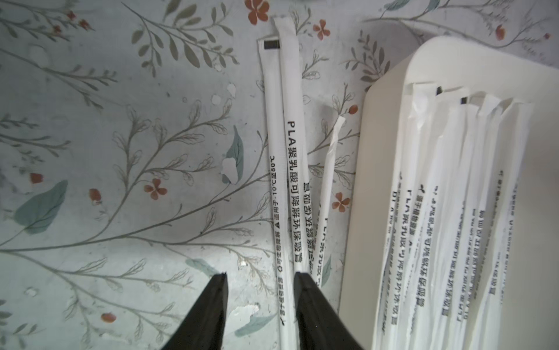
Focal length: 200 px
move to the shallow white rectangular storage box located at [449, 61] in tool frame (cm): 11 to the right, then 9 up, then 7 forward
